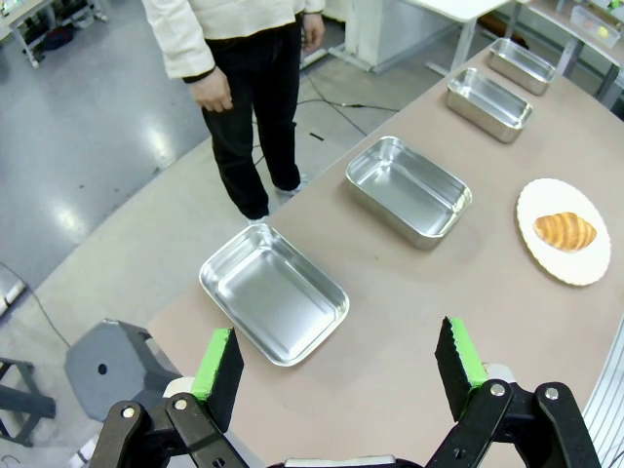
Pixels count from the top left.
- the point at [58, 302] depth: 142.3 cm
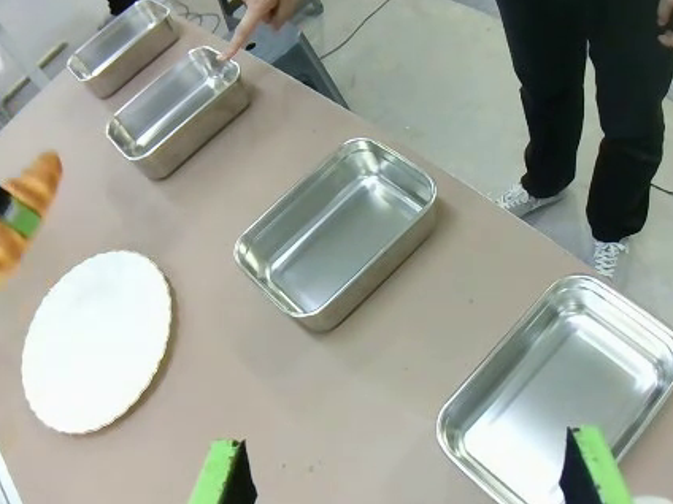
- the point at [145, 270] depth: 62.9 cm
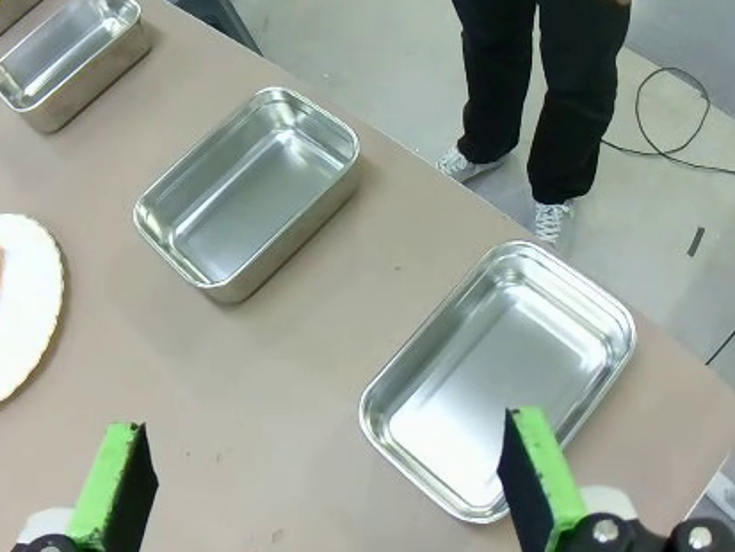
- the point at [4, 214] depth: 61.6 cm
